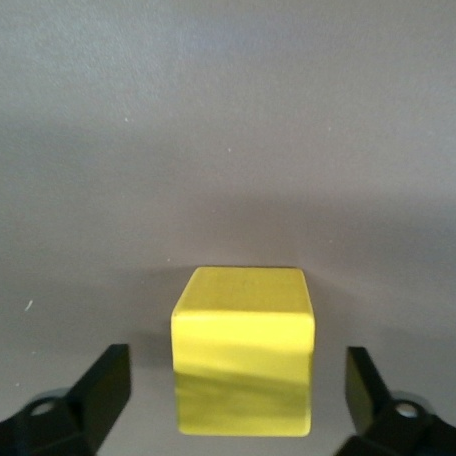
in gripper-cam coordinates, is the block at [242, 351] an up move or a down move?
Up
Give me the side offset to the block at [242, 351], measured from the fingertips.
0.002 m to the right
